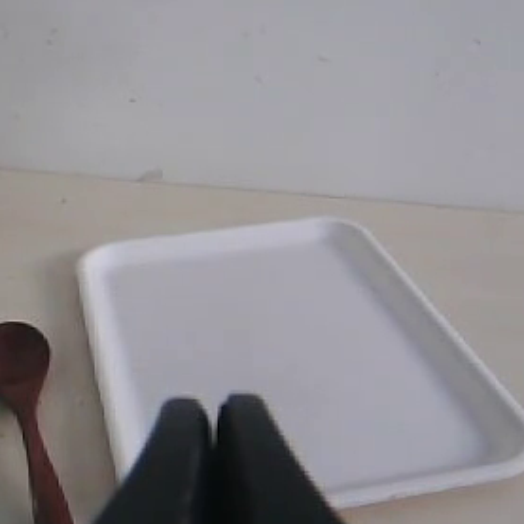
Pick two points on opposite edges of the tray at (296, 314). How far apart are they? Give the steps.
Real span ≈ 20.0 cm
Opposite edges: (101, 390), (465, 346)
Span in pixels = √((465 − 101)² + (390 − 346)²) = 367 px
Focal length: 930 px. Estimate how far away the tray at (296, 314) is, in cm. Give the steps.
Depth = focal length × real span ÷ span in pixels = 930 × 20.0 ÷ 367 = 50.7 cm
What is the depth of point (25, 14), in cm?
69.8
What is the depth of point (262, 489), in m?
0.09
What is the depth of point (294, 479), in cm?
9.4
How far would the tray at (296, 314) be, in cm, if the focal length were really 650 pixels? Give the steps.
Depth = focal length × real span ÷ span in pixels = 650 × 20.0 ÷ 367 = 35.4 cm
